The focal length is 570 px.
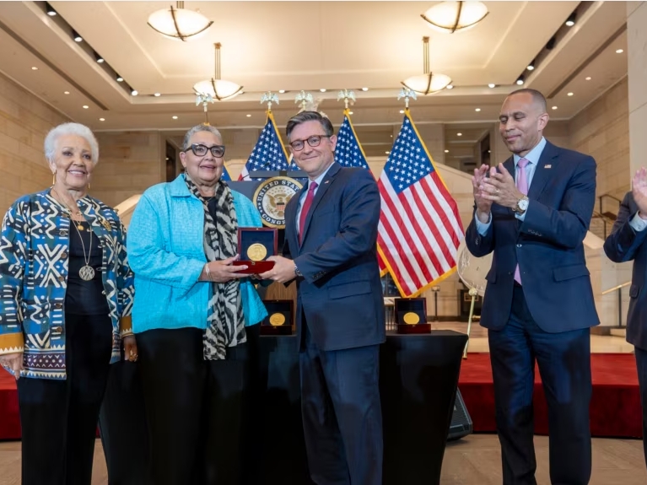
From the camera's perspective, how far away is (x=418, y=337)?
111 inches

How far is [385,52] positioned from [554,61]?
3617mm

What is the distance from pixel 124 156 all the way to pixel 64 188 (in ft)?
54.2

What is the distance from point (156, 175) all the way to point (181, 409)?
16610mm

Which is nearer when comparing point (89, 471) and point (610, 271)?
point (89, 471)

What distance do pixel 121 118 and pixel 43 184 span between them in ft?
9.27

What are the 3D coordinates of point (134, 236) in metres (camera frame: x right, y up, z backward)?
(-0.79, 0.02, -2.38)

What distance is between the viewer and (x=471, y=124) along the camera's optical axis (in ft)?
57.1

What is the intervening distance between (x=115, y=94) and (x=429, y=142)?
899 cm

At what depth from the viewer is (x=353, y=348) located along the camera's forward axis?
225cm

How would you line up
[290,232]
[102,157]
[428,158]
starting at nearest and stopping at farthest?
[290,232], [428,158], [102,157]

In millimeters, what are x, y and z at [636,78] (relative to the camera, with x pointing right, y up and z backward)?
(3177, 1662, -5825)

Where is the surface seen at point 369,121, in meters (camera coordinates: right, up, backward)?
(1.39, 3.63, -17.09)

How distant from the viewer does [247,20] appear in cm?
1084

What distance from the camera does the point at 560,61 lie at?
12.3 meters

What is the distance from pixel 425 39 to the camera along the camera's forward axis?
11.7 meters

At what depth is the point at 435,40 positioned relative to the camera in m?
11.8

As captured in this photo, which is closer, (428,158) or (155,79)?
(428,158)

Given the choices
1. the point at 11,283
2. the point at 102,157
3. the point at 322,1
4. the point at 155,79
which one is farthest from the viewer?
the point at 102,157

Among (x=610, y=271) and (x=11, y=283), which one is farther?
(x=610, y=271)

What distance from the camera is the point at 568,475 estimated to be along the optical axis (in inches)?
89.6

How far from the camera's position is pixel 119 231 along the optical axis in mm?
2521

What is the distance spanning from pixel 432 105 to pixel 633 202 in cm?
1349
